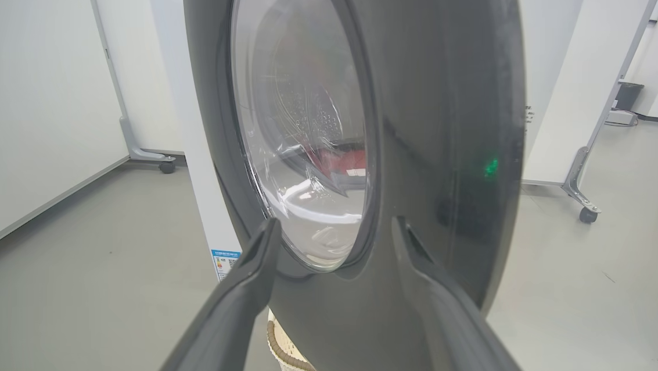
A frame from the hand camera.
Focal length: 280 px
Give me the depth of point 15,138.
~77.4 cm
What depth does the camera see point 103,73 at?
~102.9 cm
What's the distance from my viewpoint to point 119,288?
~67.9 cm
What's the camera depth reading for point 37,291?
~65.5 cm
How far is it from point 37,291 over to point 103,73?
~77.4 cm
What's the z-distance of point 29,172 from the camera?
~82.3 cm
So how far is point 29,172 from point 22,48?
~35.4 cm
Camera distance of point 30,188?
~83.0 cm
